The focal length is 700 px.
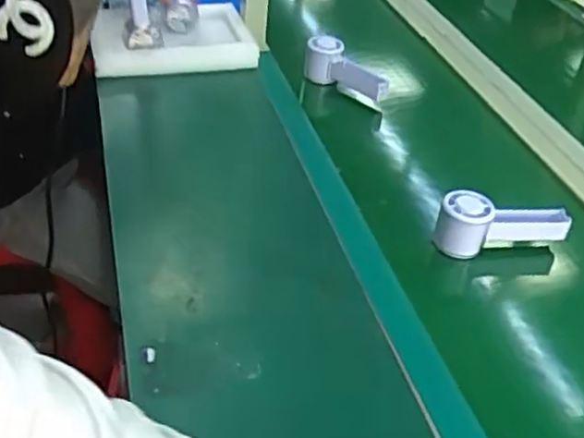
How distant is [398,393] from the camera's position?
0.81m

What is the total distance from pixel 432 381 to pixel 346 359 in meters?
0.14

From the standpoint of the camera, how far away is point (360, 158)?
3.812 ft

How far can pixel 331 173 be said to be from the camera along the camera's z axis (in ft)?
3.11

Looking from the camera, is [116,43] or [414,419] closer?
[414,419]

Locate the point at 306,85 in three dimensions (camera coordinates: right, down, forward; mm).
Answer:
(24, -224, 1172)

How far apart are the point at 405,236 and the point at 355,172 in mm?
134

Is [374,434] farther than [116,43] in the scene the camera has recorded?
No

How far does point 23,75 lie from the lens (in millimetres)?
1042

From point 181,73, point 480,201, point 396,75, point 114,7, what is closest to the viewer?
point 480,201

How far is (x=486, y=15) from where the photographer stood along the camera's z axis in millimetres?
1959

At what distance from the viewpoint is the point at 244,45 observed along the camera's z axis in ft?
3.69

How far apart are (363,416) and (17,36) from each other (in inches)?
24.58

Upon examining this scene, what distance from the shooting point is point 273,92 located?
1100 mm

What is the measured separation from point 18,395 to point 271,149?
2.178 ft

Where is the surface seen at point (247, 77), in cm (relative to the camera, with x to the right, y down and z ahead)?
(-7.3, -23.0, 113.4)

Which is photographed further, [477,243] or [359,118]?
[359,118]

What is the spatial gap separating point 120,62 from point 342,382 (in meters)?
0.63

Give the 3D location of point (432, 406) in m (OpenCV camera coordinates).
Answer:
(0.143, 0.190, 0.716)

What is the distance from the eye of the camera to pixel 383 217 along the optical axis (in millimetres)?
1172

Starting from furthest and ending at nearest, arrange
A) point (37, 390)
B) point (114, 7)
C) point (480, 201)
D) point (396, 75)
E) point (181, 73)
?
point (396, 75), point (114, 7), point (181, 73), point (480, 201), point (37, 390)

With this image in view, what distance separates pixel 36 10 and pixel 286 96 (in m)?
0.40

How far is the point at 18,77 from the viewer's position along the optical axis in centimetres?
104.7
